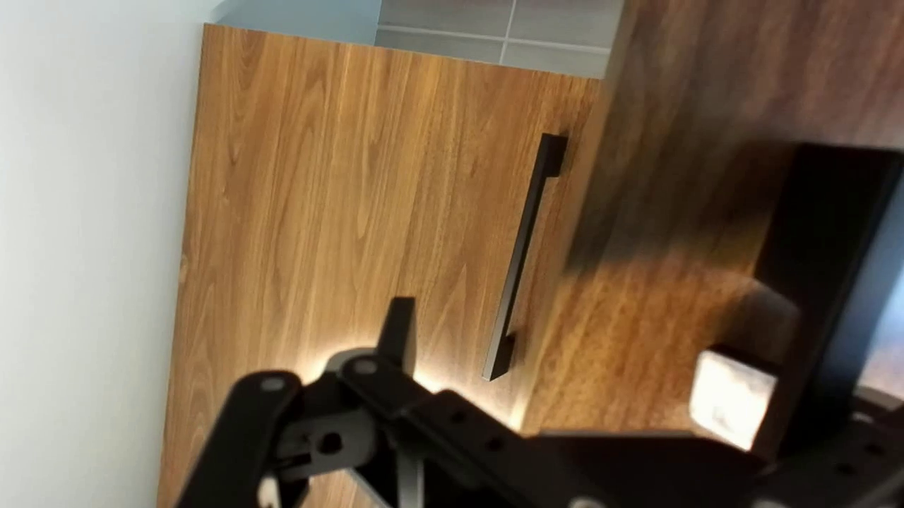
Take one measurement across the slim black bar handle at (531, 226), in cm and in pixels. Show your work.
True size ~ 21.8 cm
Opposite edges: (494, 379), (555, 134)
Apparent size = sqrt((555 - 494)**2 + (379 - 134)**2) = 252 px
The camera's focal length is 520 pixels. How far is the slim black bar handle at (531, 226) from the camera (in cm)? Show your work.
Depth = focal length * true size / apparent size = 520 * 21.8 / 252 = 45.0 cm
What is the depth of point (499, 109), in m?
0.47
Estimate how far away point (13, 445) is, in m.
0.62
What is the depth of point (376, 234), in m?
0.56
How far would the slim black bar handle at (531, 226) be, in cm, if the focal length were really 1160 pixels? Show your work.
Depth = focal length * true size / apparent size = 1160 * 21.8 / 252 = 100.3 cm
